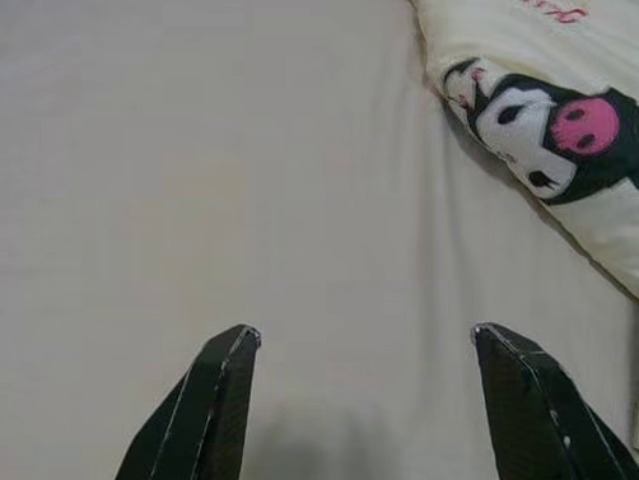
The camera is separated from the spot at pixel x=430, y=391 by 308 millimeters.
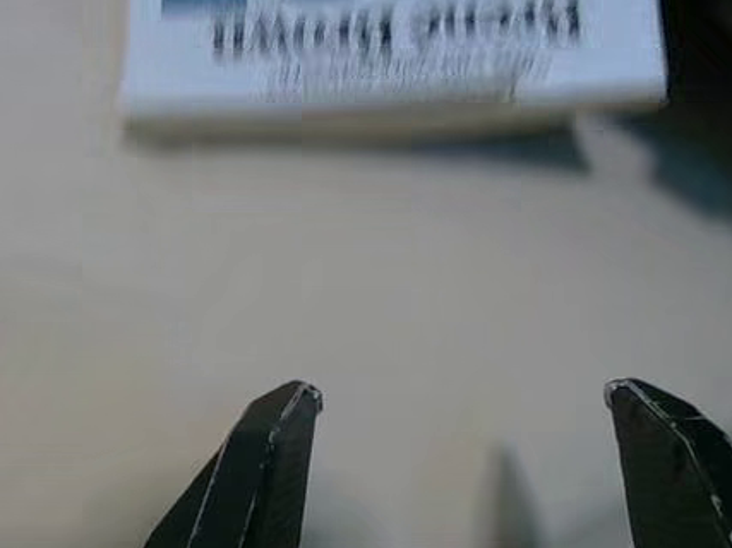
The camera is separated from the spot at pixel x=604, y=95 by 162 millimeters.
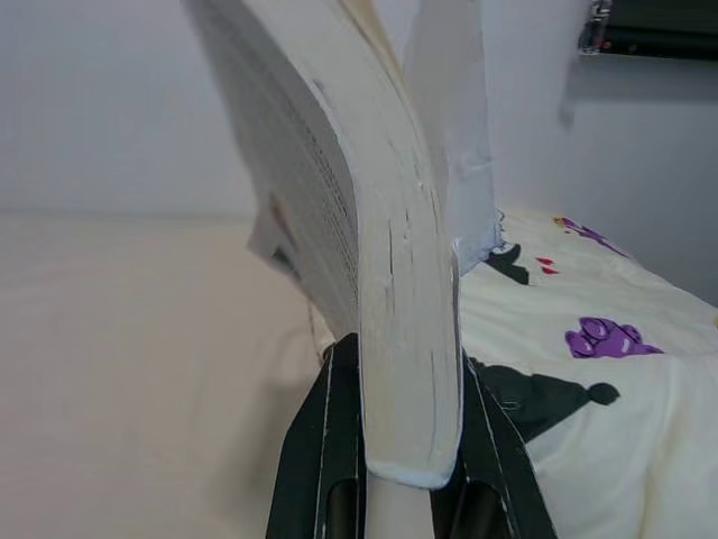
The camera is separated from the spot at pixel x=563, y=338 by 434 millimeters.
